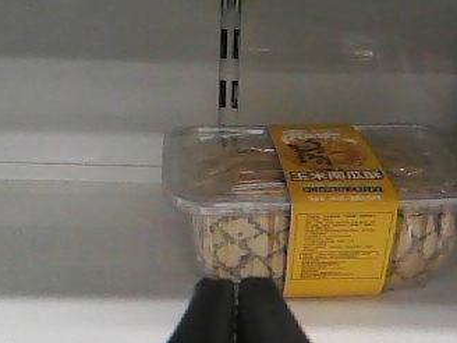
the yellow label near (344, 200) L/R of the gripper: right
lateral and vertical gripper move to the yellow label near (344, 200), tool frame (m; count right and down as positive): 0.07, 0.12
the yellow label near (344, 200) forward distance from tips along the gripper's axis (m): 0.32
